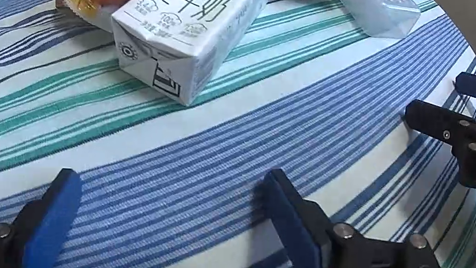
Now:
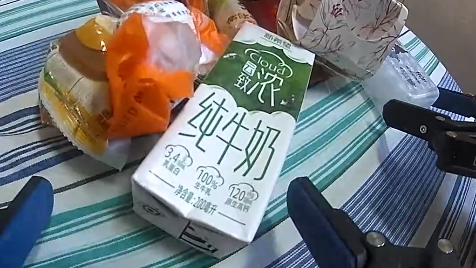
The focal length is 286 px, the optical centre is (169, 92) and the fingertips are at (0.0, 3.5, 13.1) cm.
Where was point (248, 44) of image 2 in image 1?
out of view
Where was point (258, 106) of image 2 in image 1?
out of view
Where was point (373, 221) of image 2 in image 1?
[344, 104]
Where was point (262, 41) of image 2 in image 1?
out of view
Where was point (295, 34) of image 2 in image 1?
out of view
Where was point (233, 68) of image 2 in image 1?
out of view
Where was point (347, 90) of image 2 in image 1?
[326, 4]
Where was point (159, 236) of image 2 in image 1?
[137, 87]
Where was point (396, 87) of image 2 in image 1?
[372, 1]
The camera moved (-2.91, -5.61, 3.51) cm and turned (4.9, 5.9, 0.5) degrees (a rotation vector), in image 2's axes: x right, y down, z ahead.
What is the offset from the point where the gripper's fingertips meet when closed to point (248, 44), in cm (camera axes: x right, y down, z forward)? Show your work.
In image 1: out of view, so can't triangulate
Depth: about 14.4 cm
Right of the camera = (x - centre x) * depth / focal length = (248 - 169) * 14.4 / 286 = 4.0 cm
Down from the camera = (y - centre y) * depth / focal length = (44 - 92) * 14.4 / 286 = -2.4 cm
From the fingertips = (right, down, depth) - fingertips = (4.0, -2.4, 14.4) - (0.0, 3.5, 13.1) = (4.0, -5.9, 1.3) cm
Between the fingers? no
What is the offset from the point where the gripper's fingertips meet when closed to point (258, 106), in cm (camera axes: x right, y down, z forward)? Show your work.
In image 1: out of view, so can't triangulate
Depth: about 11.9 cm
Right of the camera = (x - centre x) * depth / focal length = (258 - 169) * 11.9 / 286 = 3.7 cm
Down from the camera = (y - centre y) * depth / focal length = (106 - 92) * 11.9 / 286 = 0.6 cm
From the fingertips = (right, down, depth) - fingertips = (3.7, 0.6, 11.9) - (0.0, 3.5, 13.1) = (3.7, -2.9, -1.2) cm
Between the fingers? no
